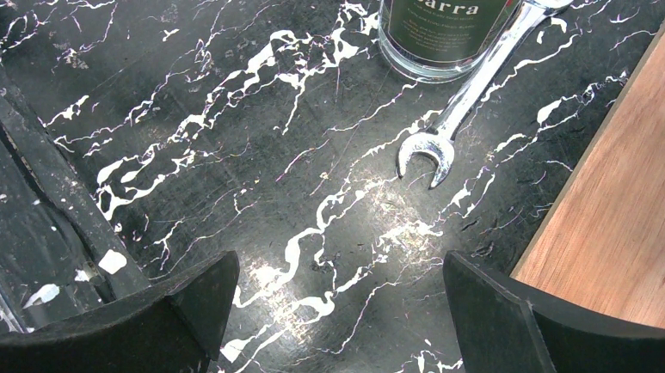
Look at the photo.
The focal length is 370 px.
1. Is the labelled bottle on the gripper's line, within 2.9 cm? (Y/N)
N
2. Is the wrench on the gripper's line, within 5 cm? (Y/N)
N
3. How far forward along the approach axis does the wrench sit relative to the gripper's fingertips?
The along-axis distance from the fingertips to the wrench works out to 15.2 cm.
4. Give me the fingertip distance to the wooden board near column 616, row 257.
Measured from the fingertips, the wooden board is 23.8 cm away.
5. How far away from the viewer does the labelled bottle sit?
The depth of the labelled bottle is 23.5 cm.
